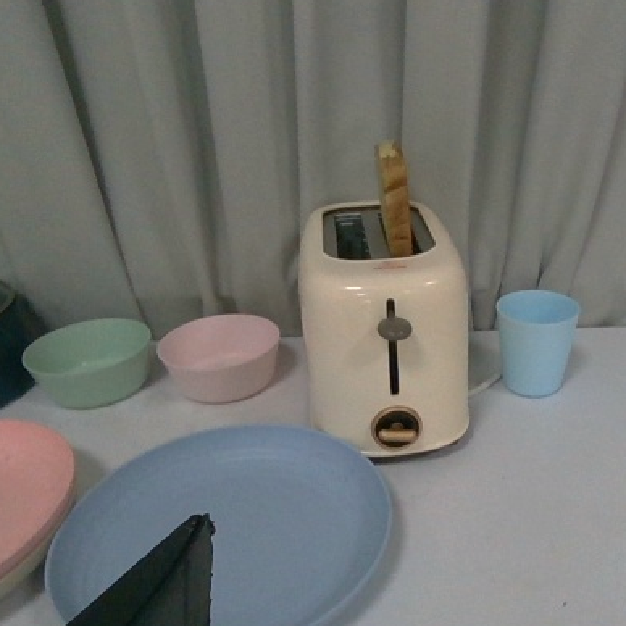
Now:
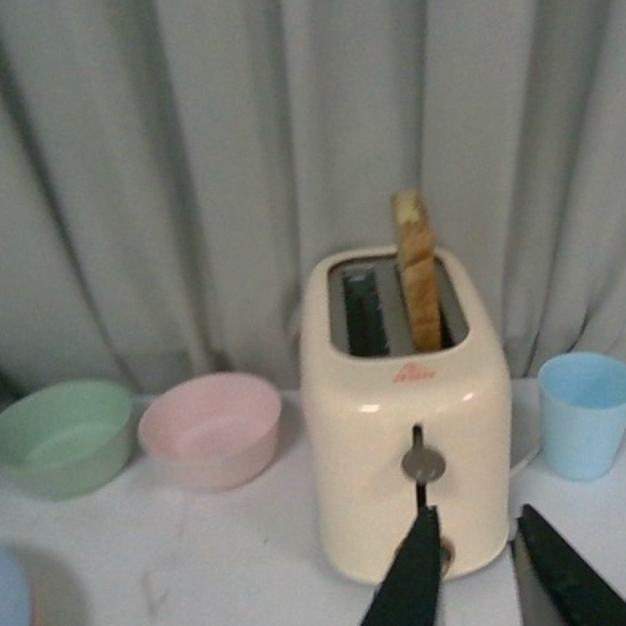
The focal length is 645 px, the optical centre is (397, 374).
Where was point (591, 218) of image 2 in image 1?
[540, 179]
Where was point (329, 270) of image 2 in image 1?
[324, 213]
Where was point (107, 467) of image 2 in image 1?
[127, 385]
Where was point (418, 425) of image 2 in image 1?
[391, 299]
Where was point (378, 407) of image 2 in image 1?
[359, 288]
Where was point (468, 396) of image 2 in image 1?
[433, 282]
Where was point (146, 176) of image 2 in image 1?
[175, 134]
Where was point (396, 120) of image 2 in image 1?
[380, 92]
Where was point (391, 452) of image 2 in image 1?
[369, 324]
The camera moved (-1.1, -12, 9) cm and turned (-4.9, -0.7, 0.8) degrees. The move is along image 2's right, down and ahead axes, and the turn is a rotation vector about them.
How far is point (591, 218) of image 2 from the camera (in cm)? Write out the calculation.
Same point in image 1: (540, 179)
Lens distortion: small
Corrected for the turn = (540, 179) rotated by (4.9, 0.7, -0.8) degrees = (550, 114)
Disparity in y = 114 − 218 = -104 px
Pixels from centre = 114 − 374 = -260 px
Depth = (focal length × move down − pixels from centre × move ahead) ÷ disparity = (645 × (-12) − (-260) × 9) ÷ (-104) = (-7740 − (-2340)) ÷ (-104) = -5400 ÷ (-104) = 51.9 cm
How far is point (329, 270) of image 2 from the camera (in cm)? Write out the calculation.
Same point in image 1: (324, 213)
Lens distortion: small
Corrected for the turn = (324, 213) rotated by (4.9, 0.7, -0.8) degrees = (328, 154)
Disparity in y = 154 − 270 = -116 px
Pixels from centre = 154 − 374 = -220 px
Depth = (focal length × move down − pixels from centre × move ahead) ÷ disparity = (645 × (-12) − (-220) × 9) ÷ (-116) = (-7740 − (-1980)) ÷ (-116) = -5760 ÷ (-116) = 49.7 cm
